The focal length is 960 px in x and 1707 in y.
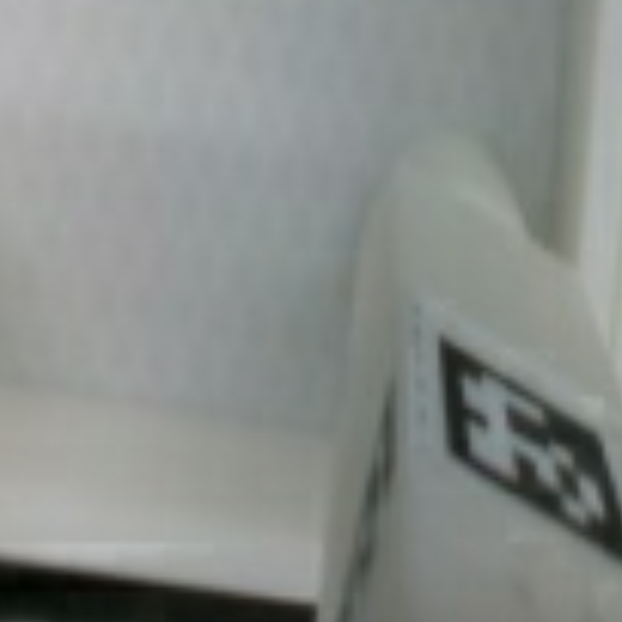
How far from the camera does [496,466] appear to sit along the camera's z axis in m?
0.081

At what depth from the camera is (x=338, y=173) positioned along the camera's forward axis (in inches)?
6.97

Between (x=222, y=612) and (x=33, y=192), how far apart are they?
2.24 inches

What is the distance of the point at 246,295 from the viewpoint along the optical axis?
18.2 centimetres

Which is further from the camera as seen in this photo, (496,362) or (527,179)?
(527,179)

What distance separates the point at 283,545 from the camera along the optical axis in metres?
0.159

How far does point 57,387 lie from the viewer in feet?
0.613

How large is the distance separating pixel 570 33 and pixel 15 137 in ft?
0.323

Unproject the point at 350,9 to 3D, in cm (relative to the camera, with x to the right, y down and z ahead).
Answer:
(0.7, -3.0, 17.2)

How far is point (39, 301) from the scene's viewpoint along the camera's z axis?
0.184m

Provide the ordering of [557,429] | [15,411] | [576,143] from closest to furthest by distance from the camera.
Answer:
[557,429], [576,143], [15,411]

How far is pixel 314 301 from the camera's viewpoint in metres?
0.181

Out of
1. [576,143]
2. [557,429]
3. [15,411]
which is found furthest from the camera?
[15,411]

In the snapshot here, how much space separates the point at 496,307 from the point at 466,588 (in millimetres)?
42

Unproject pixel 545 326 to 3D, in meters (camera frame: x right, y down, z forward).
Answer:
(0.026, 0.001, 0.107)

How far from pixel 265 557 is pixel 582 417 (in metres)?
0.076

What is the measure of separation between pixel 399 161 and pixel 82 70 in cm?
5.6

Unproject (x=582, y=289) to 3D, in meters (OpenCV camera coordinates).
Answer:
(0.043, -0.002, 0.151)

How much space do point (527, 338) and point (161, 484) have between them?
8.1 centimetres

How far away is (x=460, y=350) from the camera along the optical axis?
0.308 ft

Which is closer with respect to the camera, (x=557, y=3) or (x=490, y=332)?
(x=490, y=332)

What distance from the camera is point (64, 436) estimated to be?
0.176 m

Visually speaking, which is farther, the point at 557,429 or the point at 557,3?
the point at 557,3
